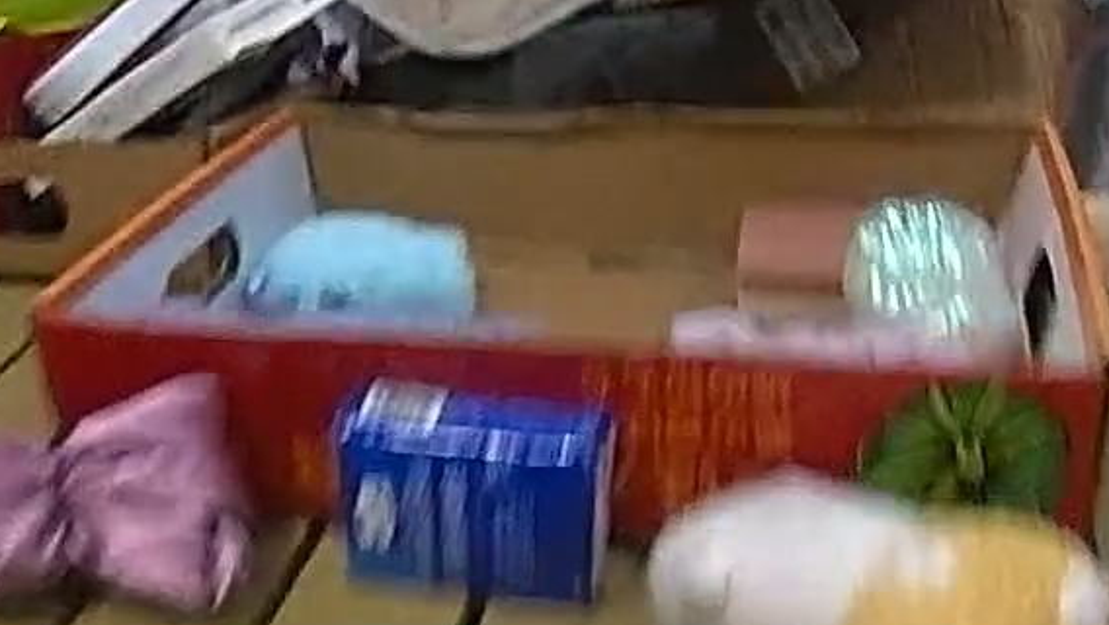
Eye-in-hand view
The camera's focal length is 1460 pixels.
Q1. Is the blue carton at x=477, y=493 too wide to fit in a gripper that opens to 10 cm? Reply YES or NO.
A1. NO

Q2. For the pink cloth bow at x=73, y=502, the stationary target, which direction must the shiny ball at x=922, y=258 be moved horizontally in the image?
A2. left

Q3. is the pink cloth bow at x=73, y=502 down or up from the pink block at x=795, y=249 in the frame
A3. down

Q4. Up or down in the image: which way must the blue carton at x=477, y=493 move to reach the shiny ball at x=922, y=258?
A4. up

